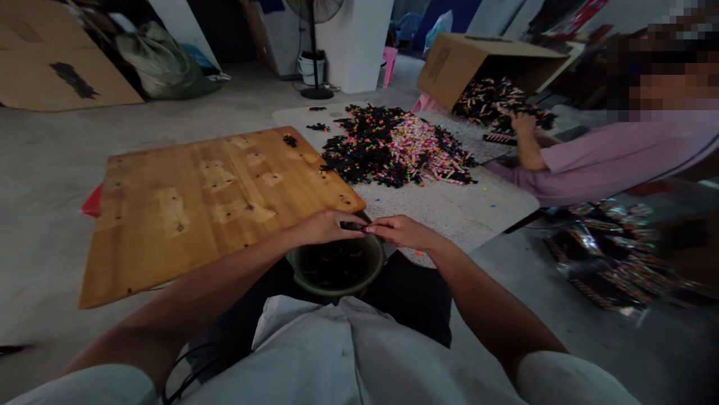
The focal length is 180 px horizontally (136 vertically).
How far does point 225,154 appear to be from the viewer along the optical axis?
687 mm

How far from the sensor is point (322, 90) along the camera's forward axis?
2067 millimetres

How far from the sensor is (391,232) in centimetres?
34.0

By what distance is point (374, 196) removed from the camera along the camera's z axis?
1.980ft

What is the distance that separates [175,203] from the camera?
1.742 ft

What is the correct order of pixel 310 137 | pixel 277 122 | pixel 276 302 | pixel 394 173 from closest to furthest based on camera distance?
pixel 276 302 < pixel 394 173 < pixel 310 137 < pixel 277 122

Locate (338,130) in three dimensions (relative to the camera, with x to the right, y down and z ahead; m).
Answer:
(-0.062, -0.477, 0.859)

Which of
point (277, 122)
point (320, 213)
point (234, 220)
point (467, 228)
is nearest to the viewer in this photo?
point (320, 213)

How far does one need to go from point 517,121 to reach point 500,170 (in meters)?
0.28

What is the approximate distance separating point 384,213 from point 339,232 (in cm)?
25.9

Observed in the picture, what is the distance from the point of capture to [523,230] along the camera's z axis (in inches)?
49.25

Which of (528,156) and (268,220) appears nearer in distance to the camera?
(268,220)

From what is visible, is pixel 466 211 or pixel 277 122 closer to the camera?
pixel 466 211

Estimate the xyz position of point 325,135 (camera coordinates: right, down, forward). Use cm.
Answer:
(-12.3, -43.1, 83.3)

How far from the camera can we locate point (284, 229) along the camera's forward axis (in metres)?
0.33

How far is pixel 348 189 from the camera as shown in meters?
0.60

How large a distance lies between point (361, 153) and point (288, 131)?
0.43 m

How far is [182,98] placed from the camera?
176.8cm

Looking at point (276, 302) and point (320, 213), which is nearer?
point (320, 213)

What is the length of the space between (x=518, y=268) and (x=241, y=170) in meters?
1.66

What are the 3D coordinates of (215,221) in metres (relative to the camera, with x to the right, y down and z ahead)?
(-0.381, 0.060, 0.499)

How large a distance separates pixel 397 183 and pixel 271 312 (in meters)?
0.60

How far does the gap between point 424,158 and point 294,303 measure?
73.8cm
